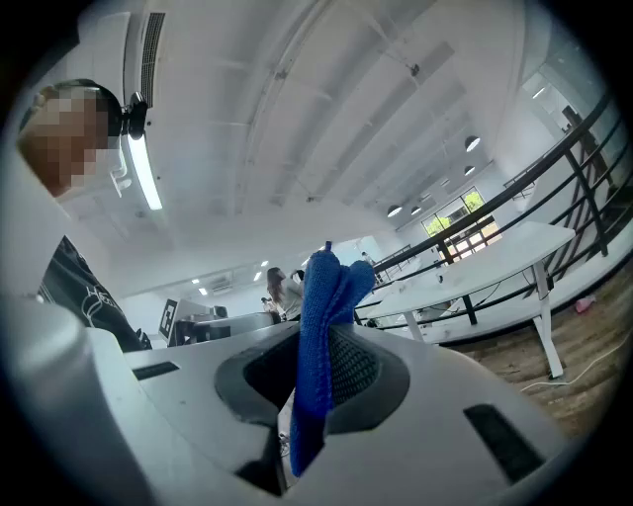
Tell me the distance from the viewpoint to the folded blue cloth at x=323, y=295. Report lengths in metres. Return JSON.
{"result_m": 0.099}

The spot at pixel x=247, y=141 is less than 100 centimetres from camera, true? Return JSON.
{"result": false}

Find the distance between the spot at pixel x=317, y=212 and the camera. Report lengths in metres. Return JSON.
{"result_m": 4.682}

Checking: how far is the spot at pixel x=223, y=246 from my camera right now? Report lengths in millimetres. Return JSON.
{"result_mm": 3201}

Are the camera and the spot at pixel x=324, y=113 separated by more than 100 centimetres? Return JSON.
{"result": true}

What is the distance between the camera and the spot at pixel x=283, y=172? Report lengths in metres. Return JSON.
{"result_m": 3.182}

